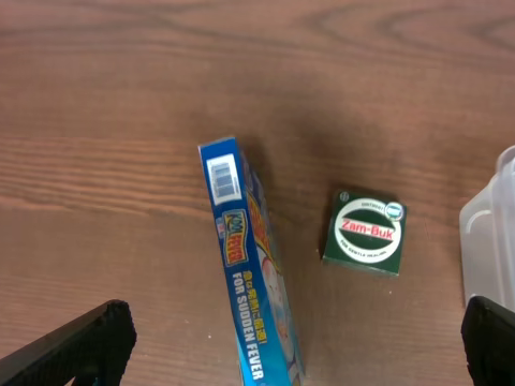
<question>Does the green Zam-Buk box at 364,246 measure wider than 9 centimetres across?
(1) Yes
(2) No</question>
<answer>(2) No</answer>
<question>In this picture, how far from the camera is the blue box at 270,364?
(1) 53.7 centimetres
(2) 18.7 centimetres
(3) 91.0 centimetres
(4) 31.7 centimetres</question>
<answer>(2) 18.7 centimetres</answer>
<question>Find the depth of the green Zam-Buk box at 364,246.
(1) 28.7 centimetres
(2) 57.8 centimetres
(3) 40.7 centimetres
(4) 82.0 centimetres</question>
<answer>(1) 28.7 centimetres</answer>
